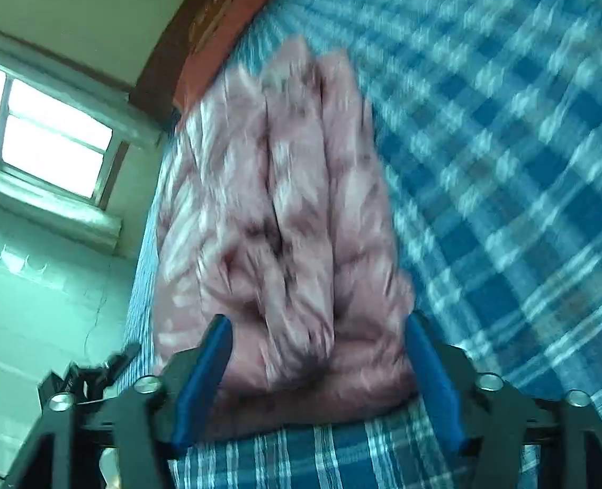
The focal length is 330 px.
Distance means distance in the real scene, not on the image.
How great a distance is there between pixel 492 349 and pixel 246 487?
20.3 centimetres

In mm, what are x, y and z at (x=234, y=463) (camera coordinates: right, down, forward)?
(-56, 177, 216)

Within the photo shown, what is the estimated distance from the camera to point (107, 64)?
148.2cm

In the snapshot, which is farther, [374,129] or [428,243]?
[374,129]

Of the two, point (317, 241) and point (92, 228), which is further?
point (92, 228)

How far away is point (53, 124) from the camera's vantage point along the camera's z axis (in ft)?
5.590

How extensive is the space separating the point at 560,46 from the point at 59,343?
2420 mm

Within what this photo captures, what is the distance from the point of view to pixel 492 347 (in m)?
0.115

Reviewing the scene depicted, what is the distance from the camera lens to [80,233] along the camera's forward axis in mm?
2096

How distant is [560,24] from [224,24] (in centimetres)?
140.8

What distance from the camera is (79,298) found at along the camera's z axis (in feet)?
6.302

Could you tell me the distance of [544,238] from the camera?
109 millimetres

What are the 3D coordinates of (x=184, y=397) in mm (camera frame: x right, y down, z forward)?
(-31, 40, 75)

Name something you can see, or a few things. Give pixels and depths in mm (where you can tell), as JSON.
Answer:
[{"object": "bright window", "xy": [35, 131]}, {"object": "red cloth", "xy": [236, 20], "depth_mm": 1112}, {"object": "sheet", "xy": [554, 147], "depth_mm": 111}, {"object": "jacket", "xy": [273, 200]}]

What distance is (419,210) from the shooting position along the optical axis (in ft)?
0.561

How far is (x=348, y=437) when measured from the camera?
0.498 ft

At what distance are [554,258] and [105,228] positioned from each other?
8.382 ft

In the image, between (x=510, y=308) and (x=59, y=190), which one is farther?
(x=59, y=190)
